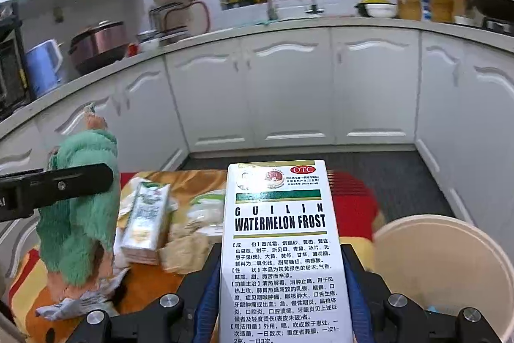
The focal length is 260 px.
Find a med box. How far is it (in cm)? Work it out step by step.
Location: (282, 265)
Endpoints: (220, 272), (344, 270)
Span in pixels = sqrt((344 - 220)**2 + (272 - 270)**2) = 124 px
Physical span ~ 5.0 cm
Depth = focal length * physical span / span in pixels = 260 * 5.0 / 124 = 10.5 cm
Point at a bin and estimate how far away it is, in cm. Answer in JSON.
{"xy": [445, 265], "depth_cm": 40.0}
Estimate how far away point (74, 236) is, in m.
0.127
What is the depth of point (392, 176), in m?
1.229
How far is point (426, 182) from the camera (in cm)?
114.3
